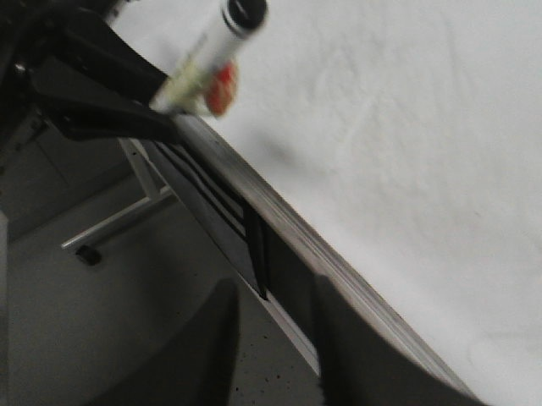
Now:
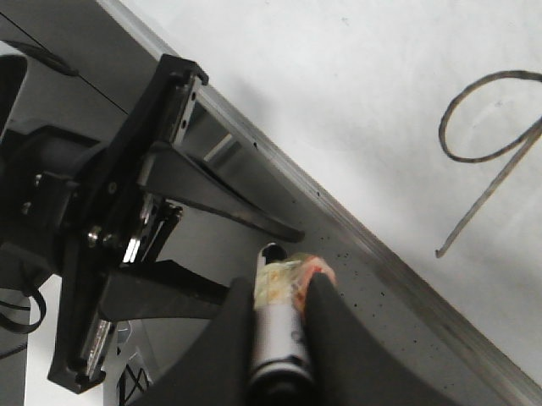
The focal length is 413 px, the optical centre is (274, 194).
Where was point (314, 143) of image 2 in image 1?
hidden
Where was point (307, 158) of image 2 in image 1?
hidden
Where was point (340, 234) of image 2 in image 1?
[229, 173]
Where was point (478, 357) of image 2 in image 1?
[318, 260]
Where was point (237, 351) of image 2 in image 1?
on the gripper
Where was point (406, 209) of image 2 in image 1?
[283, 143]
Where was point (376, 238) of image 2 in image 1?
[257, 173]
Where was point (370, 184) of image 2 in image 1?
[260, 126]
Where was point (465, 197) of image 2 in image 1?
[323, 126]
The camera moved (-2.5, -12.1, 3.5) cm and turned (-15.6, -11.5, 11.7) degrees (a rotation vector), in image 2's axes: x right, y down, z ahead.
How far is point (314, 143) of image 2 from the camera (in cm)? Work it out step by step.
Match in image 1: hidden, so can't triangulate
Estimated depth ≈ 25.2 cm
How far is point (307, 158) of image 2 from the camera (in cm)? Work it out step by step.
Match in image 1: hidden, so can't triangulate
Estimated depth ≈ 26.2 cm
